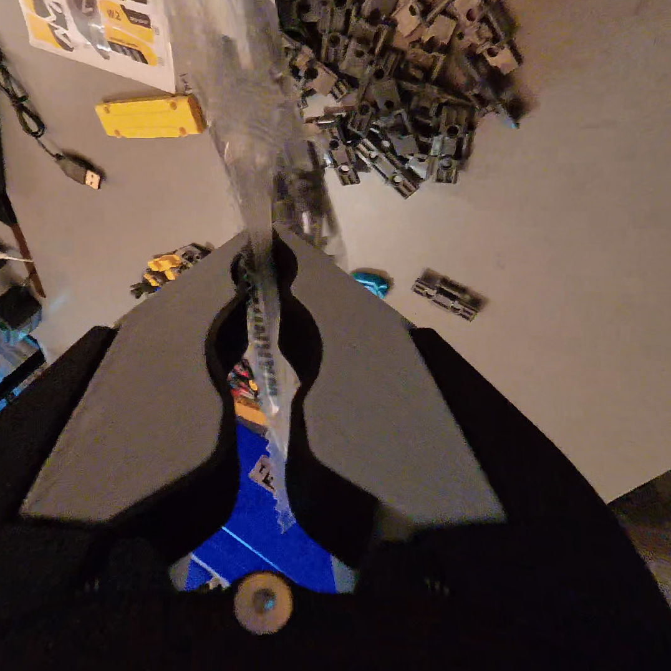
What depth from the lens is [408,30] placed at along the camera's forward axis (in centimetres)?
20.8

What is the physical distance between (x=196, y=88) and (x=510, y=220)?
190mm

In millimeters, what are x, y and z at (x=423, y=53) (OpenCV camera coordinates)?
(36, -120, 209)

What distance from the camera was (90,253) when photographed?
475mm

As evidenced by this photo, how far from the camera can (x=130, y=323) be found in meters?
0.093

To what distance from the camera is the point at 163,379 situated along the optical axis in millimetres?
83

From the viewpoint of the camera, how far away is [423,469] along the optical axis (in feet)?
0.245

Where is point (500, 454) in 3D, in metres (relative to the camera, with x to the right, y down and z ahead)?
(0.023, 0.017, 0.078)

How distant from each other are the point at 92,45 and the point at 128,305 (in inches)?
11.12

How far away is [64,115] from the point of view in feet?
1.137

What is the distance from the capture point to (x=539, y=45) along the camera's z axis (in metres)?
0.195

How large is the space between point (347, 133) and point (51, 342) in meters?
0.659

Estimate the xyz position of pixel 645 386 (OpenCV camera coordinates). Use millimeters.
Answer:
(157, 24, 288)

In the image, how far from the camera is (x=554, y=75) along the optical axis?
0.200m

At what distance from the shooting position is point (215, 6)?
103mm
